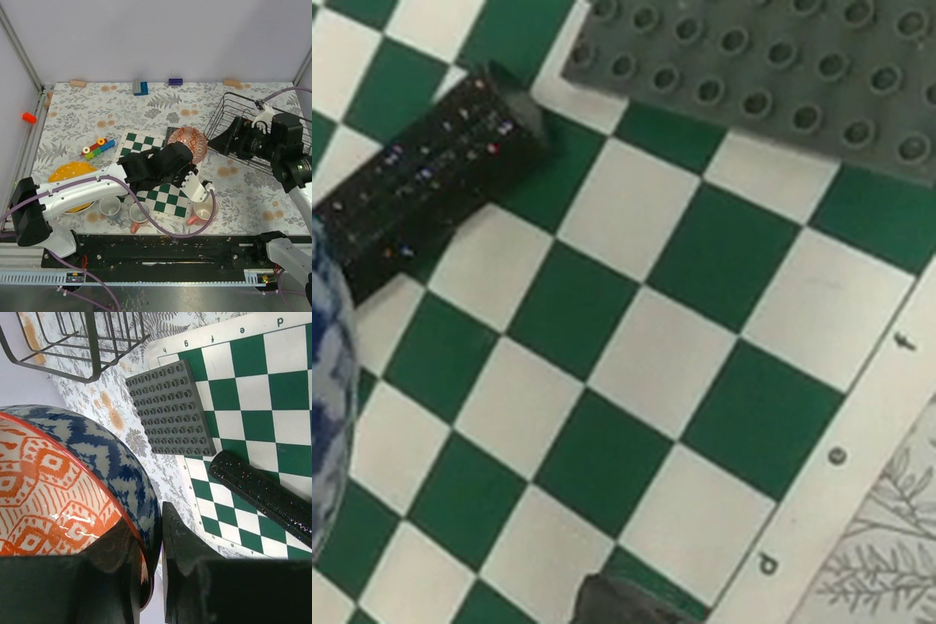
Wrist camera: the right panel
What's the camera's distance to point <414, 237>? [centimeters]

about 44.8 cm

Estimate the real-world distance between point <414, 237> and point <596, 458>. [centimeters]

about 9.8 cm

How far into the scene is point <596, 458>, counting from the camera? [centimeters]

about 42.8 cm

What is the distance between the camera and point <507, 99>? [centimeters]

about 42.8 cm

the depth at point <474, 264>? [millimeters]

about 462 mm

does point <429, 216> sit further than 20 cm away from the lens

yes

